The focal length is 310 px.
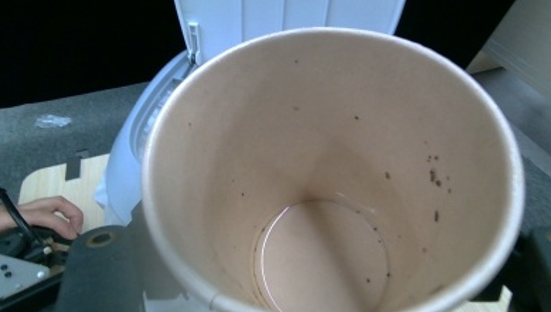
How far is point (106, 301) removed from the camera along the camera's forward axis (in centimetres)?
5.1

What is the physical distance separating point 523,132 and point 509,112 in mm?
146

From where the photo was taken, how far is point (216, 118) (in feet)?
0.313

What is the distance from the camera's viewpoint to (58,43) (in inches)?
44.39

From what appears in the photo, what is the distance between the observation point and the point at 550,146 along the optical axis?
1.430 m

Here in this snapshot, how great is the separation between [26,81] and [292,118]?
1496 millimetres

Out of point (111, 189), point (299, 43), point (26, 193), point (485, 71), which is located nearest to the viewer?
point (299, 43)

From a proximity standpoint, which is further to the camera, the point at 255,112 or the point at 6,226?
the point at 6,226

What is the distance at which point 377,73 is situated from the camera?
0.314 ft

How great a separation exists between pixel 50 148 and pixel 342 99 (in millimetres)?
1592

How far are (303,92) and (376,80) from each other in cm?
2.6

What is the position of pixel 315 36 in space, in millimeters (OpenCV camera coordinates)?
(12, -37, 94)

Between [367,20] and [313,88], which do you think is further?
[367,20]

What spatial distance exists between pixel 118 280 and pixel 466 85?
0.288 ft

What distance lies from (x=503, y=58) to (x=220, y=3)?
1677mm

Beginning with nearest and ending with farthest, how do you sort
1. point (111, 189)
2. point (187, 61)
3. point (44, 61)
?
1. point (111, 189)
2. point (187, 61)
3. point (44, 61)

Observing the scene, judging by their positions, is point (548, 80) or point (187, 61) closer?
point (187, 61)

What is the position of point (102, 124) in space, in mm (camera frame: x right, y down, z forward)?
(-803, -149, 1439)

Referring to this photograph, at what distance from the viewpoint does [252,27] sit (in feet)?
0.788

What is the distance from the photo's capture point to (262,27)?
9.39 inches

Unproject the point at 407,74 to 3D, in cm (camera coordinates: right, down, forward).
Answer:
(3.9, -2.4, 9.0)

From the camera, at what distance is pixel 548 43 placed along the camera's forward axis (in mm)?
1232

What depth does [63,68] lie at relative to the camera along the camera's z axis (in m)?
1.213
